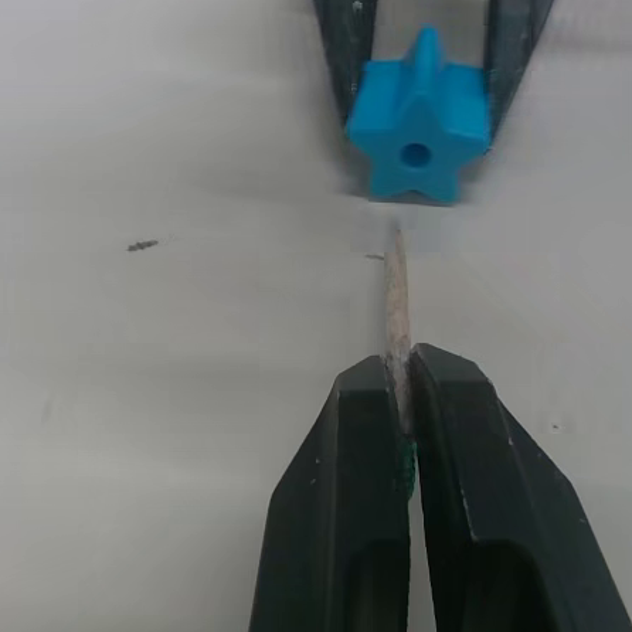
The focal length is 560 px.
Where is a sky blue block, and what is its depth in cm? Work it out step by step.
Location: (417, 121)
Opposite edges: (413, 190), (427, 26)
Span in pixels = √((427 - 413)² + (190 - 26)²) = 165 px
True span ≈ 4.0 cm
Depth = focal length × true span / span in pixels = 560 × 4.0 / 165 = 13.6 cm
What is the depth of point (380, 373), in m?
0.084
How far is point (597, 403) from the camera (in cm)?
11.3
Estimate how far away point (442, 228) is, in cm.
13.7
